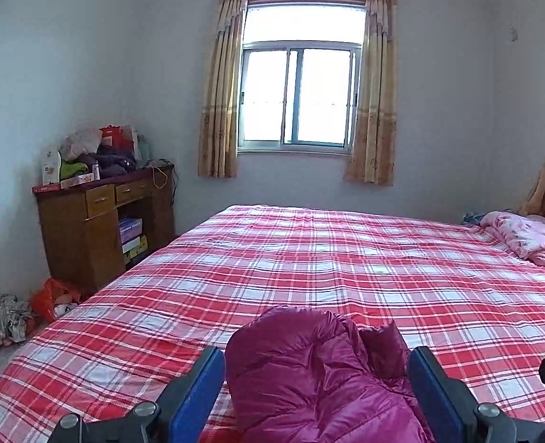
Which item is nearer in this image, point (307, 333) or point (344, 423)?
point (344, 423)

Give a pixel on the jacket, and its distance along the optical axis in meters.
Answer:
(331, 424), 0.188 meters

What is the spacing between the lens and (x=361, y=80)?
2.016 m

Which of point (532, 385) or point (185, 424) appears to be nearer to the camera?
point (185, 424)

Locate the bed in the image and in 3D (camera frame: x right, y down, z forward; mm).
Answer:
(359, 259), at (265, 112, 853)

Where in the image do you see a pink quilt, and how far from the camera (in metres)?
(544, 242), 0.826 metres

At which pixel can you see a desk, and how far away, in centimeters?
[99,225], 159.1 centimeters

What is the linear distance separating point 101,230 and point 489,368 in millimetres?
1936

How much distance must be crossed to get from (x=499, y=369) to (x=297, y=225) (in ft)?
3.123

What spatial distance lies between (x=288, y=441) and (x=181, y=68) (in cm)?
280.3

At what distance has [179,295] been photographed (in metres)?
0.613

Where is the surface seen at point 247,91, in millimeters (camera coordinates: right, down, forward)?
(-248, -1157, 2391)

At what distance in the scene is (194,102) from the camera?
7.776ft

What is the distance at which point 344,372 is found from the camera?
0.865ft

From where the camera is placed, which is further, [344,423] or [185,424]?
[344,423]

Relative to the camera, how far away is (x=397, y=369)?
271mm

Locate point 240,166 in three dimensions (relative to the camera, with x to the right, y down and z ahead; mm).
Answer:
(-275, -469, 2431)

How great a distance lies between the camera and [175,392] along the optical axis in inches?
3.09

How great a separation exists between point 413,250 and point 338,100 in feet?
5.628

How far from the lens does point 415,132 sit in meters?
2.063

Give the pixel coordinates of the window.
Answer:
(300,93)

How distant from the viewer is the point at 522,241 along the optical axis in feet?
2.950
